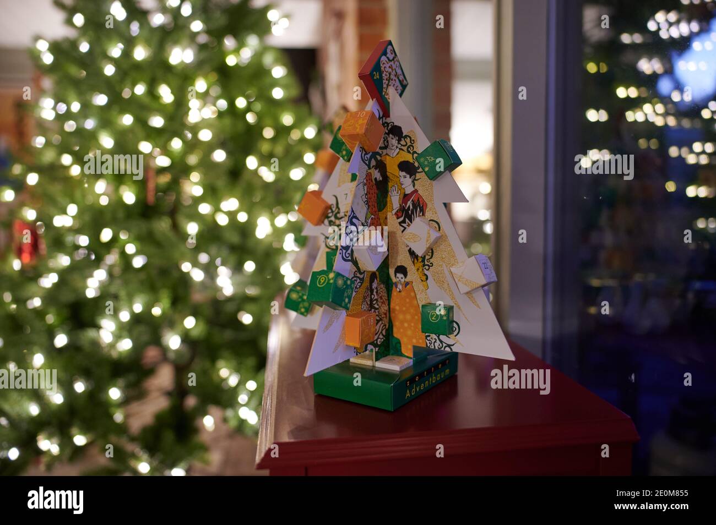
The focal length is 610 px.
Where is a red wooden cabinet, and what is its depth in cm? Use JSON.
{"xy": [437, 424], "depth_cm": 70.0}
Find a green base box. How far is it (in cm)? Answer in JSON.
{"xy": [387, 381], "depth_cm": 73.9}
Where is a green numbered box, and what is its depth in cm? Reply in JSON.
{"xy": [331, 290], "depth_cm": 72.6}
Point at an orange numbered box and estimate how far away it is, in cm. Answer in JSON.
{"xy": [362, 129], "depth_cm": 73.2}
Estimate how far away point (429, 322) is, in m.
0.764
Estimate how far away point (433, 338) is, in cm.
77.9
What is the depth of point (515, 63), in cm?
98.0
